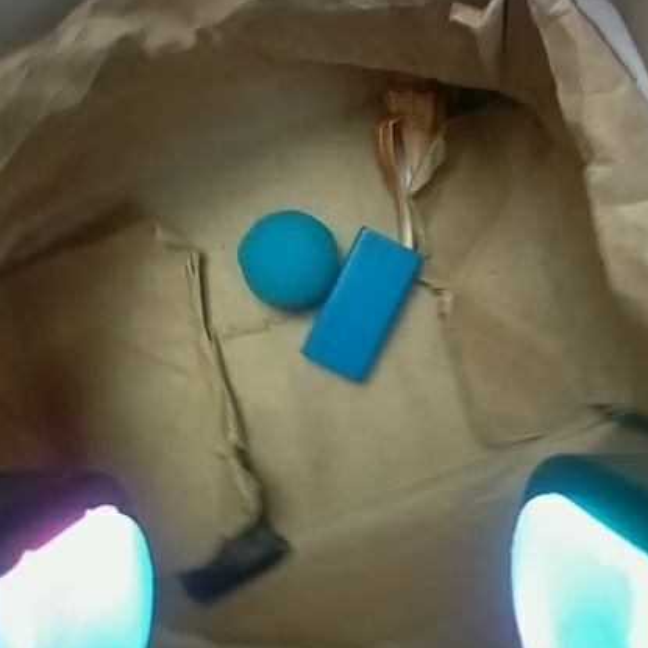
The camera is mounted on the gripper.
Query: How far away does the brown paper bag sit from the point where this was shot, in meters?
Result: approximately 0.138 metres
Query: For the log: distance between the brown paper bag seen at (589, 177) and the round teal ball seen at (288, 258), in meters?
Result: approximately 0.115 metres
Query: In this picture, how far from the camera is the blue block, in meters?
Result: approximately 0.219 metres
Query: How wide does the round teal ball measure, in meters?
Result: approximately 0.042 metres
